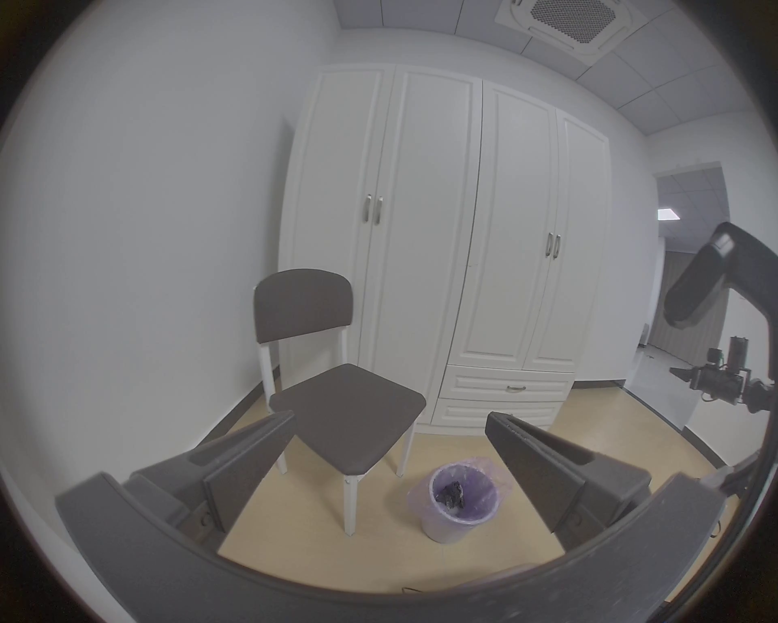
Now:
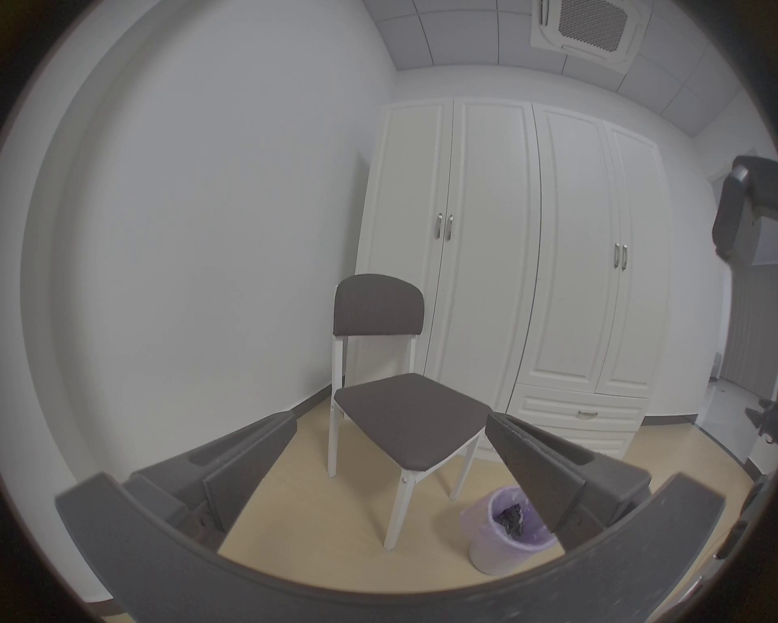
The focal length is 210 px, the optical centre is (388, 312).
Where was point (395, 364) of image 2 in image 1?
[328, 354]
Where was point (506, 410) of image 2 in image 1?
[440, 391]
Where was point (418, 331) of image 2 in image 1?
[348, 322]
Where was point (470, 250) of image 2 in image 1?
[400, 236]
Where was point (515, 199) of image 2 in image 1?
[450, 183]
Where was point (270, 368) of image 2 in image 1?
[201, 375]
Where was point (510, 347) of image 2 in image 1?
[441, 332]
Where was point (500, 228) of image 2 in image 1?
[432, 213]
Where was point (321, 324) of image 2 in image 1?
[248, 316]
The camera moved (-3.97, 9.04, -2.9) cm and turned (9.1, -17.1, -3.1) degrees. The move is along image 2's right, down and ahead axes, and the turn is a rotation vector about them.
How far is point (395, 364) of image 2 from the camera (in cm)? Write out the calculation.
Match in image 1: (328, 354)
Lens distortion: small
Corrected for the turn = (328, 354) rotated by (-9.1, 17.1, 3.1) degrees = (388, 386)
Shift in y = 386 - 364 = 22 px
Pixels from centre = 386 - 312 = 74 px
Depth = (focal length * move down - pixels from centre * move ahead) / shift = (210 * 9.04 - 74 * (-2.9)) / 22 = (1898.4 - (-214.6)) / 22 = 2113 / 22 = 96.0 cm
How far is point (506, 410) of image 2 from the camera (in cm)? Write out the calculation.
Match in image 1: (440, 391)
Lens distortion: too large to triangulate
Depth by eye ~ 79.1 cm
